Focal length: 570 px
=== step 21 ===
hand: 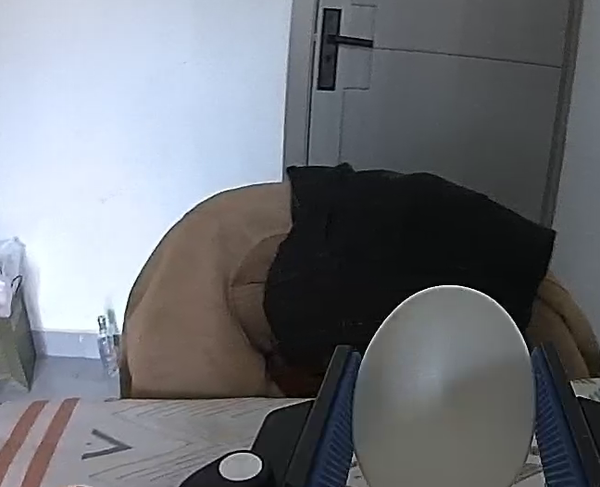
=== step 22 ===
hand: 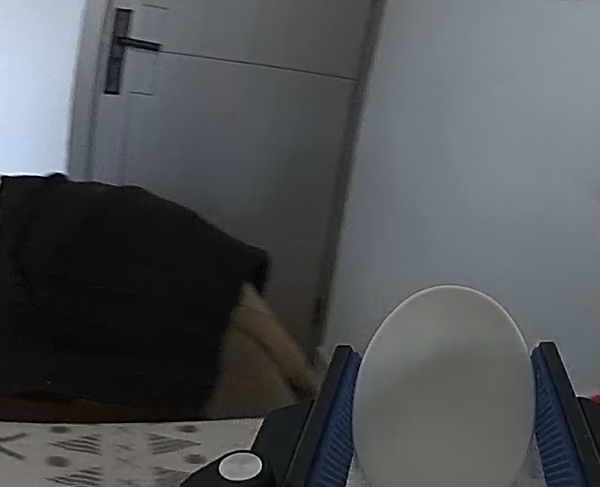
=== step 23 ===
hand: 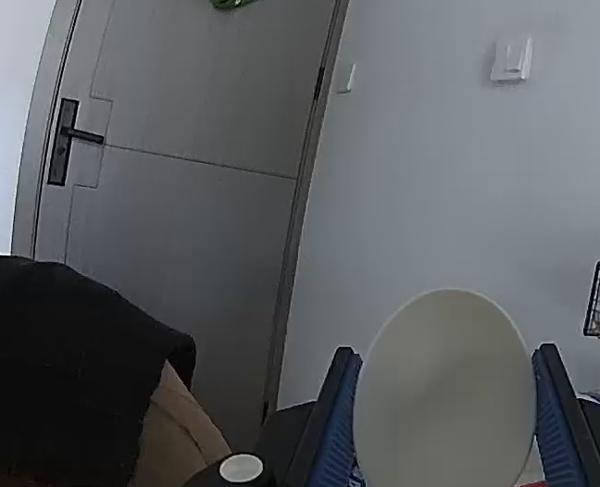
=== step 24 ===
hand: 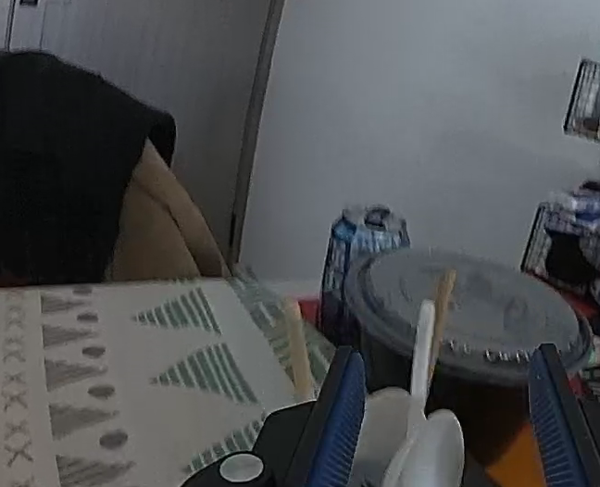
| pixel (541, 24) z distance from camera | 33 inches |
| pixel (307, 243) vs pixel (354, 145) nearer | pixel (354, 145) |
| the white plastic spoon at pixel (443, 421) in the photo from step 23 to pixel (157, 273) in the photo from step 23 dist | 64 inches |
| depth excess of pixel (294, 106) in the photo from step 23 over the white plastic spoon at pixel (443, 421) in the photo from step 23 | 64 inches |
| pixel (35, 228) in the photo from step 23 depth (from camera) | 59 inches |
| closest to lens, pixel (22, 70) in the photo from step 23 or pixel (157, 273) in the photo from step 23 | pixel (22, 70) in the photo from step 23 |
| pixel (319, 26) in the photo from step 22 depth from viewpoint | 64 inches |
